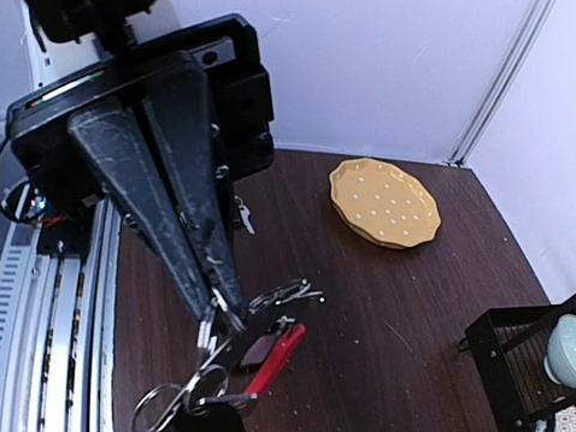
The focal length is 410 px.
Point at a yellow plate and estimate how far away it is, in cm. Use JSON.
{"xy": [383, 202], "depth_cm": 65.1}
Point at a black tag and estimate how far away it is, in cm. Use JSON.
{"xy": [209, 421], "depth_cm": 12.0}
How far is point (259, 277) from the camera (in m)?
0.518
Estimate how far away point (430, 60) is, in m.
0.676
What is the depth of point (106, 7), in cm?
9.4
